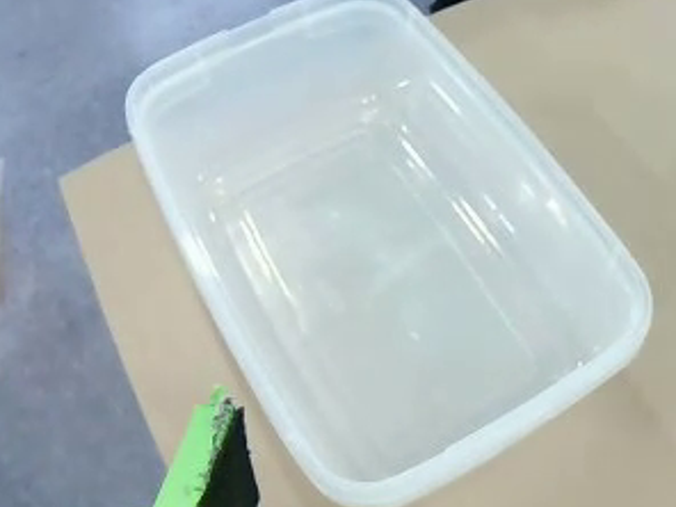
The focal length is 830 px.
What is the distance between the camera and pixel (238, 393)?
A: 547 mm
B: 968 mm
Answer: A
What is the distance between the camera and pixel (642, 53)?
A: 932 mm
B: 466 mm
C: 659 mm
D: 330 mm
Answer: C
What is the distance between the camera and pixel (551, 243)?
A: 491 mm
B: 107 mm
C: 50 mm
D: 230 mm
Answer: A
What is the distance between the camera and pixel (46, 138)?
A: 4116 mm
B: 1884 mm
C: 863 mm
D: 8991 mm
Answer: B
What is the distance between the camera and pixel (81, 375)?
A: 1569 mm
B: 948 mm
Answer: A
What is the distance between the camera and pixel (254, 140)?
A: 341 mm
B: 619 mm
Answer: B
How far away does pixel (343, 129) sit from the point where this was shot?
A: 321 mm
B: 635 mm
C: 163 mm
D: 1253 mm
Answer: B
